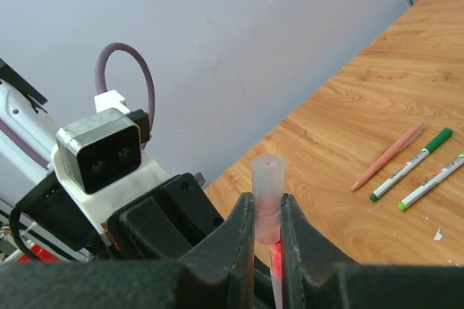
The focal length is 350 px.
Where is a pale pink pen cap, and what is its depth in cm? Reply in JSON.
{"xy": [269, 166], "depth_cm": 13.5}
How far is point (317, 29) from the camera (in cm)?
81.9
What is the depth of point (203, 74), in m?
0.76
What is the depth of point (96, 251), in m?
0.28
